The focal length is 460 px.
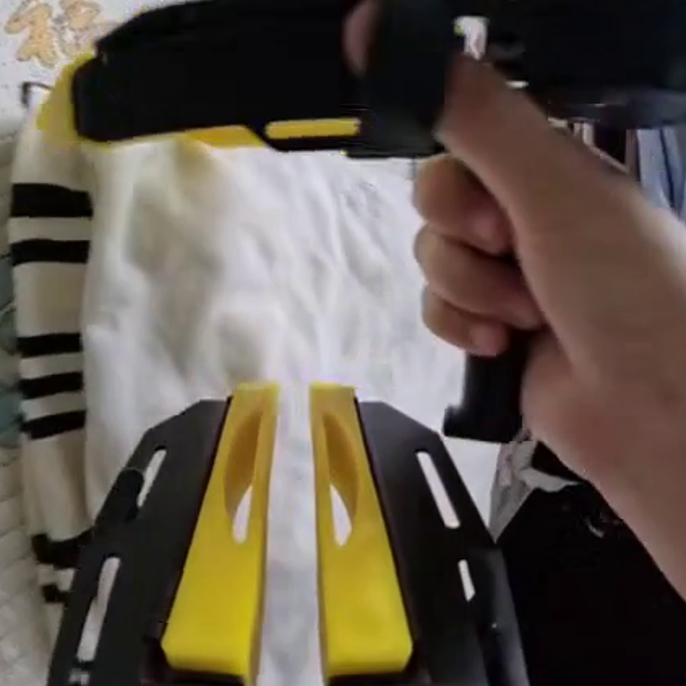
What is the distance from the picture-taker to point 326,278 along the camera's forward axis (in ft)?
0.796

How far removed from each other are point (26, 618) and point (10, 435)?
7.7cm

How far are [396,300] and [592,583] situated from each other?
0.511m

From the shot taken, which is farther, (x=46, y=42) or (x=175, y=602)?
(x=46, y=42)

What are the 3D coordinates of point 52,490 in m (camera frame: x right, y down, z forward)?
(-0.110, 0.055, 0.145)

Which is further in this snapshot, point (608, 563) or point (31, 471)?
point (608, 563)

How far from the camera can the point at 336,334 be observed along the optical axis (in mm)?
243

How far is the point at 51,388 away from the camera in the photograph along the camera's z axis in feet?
0.479

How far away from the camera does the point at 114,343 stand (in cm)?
15.5

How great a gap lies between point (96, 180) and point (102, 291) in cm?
4.5

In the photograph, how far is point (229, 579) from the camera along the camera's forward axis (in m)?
0.067

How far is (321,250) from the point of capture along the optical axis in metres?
0.242

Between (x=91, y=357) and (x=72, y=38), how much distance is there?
0.535 feet

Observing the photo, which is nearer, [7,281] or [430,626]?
[430,626]

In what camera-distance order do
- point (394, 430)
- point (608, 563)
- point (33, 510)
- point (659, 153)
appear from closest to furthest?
point (394, 430), point (33, 510), point (659, 153), point (608, 563)

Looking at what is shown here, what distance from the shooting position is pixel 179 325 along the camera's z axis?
0.178m

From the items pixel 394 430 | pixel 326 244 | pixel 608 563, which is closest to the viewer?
pixel 394 430

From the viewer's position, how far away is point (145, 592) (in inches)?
2.45

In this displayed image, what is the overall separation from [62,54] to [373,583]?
0.245m

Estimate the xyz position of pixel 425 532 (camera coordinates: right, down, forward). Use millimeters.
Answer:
(16, 35, 79)

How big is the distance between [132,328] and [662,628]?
70.4 cm

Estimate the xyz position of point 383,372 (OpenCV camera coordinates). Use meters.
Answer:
(0.024, 0.017, 0.265)

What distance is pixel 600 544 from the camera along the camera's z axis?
0.504 meters
